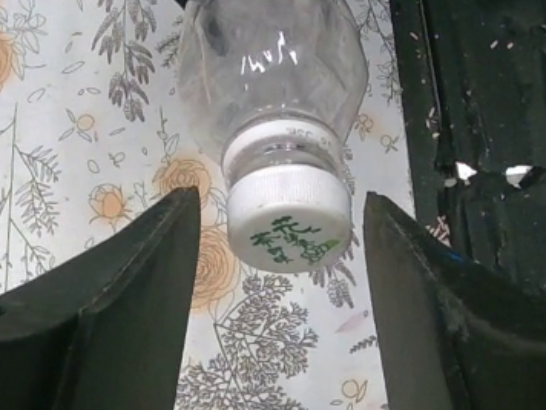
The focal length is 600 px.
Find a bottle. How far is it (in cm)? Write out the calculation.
Location: (273, 65)
Opposite edges: (179, 56), (366, 65)
Span in pixels = sqrt((366 - 179)**2 + (65 - 56)**2) = 187 px
Real span ~ 5.5 cm
Distance = focal length * real span / span in pixels = 600 * 5.5 / 187 = 17.6 cm
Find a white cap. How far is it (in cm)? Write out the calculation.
Location: (290, 226)
Opposite edges: (229, 222), (350, 215)
Span in pixels = sqrt((350 - 229)**2 + (222 - 215)**2) = 121 px
Real span ~ 2.8 cm
Distance = focal length * real span / span in pixels = 600 * 2.8 / 121 = 13.9 cm
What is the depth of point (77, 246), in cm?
29.4
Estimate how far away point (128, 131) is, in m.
0.316
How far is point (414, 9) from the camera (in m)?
0.345
